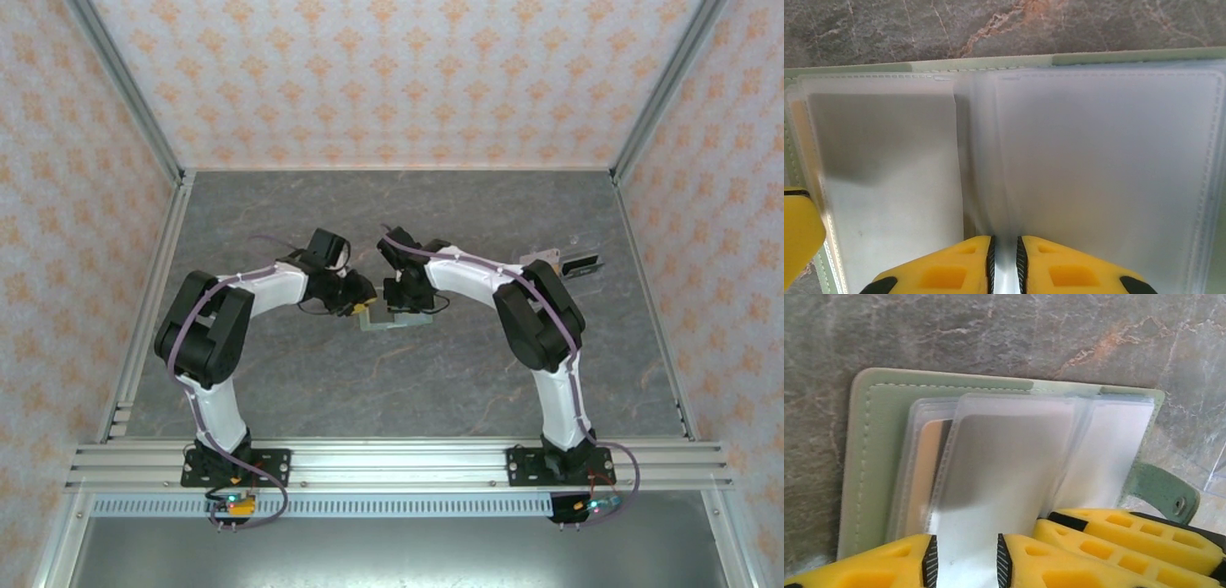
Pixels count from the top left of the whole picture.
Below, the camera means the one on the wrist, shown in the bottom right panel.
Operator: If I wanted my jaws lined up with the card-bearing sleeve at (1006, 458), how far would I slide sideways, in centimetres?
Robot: It's 1.3 cm right.
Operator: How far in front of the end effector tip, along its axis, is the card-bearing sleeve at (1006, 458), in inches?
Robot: Something like 1.1 in.
